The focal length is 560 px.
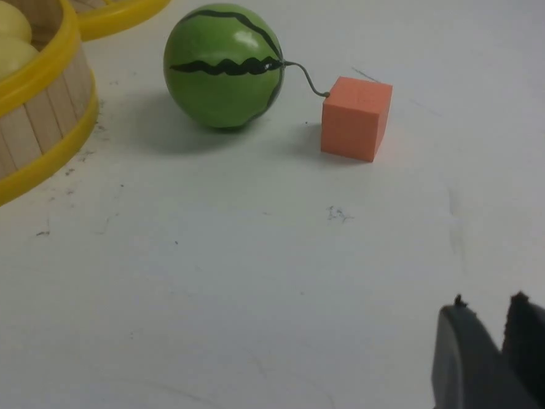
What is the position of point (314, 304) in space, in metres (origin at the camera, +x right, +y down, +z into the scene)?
(0.021, 0.051, 0.283)

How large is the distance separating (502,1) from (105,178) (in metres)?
0.40

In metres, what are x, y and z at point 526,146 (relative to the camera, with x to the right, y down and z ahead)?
(0.168, -0.039, 0.372)

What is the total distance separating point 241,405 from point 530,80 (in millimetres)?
331

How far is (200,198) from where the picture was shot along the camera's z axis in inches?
13.31

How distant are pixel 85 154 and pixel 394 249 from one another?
0.21 metres

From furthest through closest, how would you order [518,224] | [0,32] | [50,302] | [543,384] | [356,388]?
[0,32] → [518,224] → [50,302] → [356,388] → [543,384]

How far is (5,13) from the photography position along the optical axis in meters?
0.39

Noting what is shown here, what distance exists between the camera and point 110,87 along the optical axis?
427 millimetres

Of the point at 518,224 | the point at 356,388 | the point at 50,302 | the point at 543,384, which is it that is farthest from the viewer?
the point at 518,224

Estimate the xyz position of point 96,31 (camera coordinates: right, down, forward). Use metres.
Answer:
(-0.154, -0.150, 0.488)

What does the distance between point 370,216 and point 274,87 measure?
4.12 inches

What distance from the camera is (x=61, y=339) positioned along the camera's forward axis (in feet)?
0.88

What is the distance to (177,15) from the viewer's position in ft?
1.70

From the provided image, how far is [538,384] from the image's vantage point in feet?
0.30

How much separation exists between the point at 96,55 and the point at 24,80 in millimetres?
156

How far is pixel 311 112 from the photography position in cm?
40.0

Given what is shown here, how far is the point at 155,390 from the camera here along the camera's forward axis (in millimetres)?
251

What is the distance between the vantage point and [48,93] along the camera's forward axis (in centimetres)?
33.1

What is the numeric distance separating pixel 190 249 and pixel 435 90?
0.749 ft

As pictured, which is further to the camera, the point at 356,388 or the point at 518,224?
the point at 518,224

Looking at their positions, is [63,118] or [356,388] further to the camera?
[63,118]

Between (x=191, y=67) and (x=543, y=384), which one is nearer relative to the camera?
(x=543, y=384)
